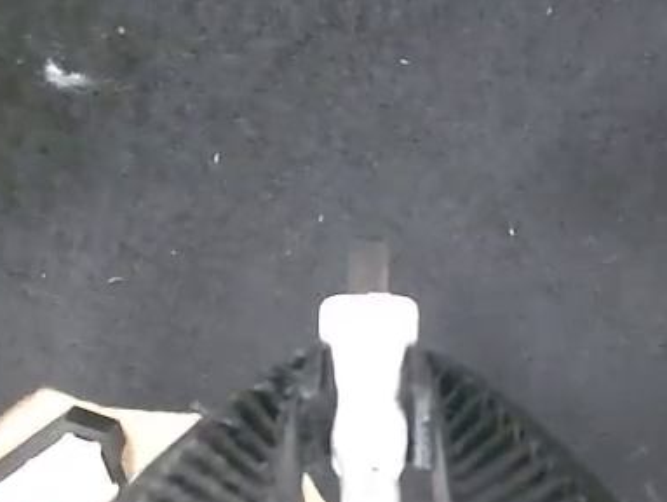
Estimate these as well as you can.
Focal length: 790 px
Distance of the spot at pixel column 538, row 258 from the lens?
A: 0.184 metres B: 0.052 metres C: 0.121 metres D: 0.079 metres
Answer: A
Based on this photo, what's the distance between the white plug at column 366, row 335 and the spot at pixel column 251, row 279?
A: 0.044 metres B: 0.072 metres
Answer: B
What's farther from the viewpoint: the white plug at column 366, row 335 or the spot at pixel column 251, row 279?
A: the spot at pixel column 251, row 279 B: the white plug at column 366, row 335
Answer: A
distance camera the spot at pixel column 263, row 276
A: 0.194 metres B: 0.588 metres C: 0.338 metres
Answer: A
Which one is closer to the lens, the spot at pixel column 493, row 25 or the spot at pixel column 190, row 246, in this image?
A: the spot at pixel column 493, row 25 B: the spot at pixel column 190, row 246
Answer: A
